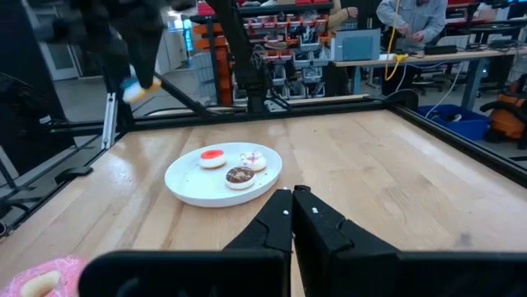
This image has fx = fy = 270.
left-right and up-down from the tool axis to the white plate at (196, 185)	12.5 centimetres left and 15.6 centimetres down
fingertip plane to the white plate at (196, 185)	29.7 centimetres
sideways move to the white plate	12.5 centimetres left
